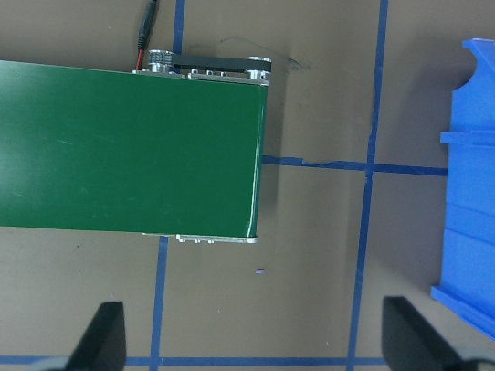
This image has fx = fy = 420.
Q1. Would lining up on the blue bin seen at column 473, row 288 mean heading right?
A1. Yes.

Q2. I need the approach-axis distance from the fingertips to the blue bin. (in cm)
A2. 29.5

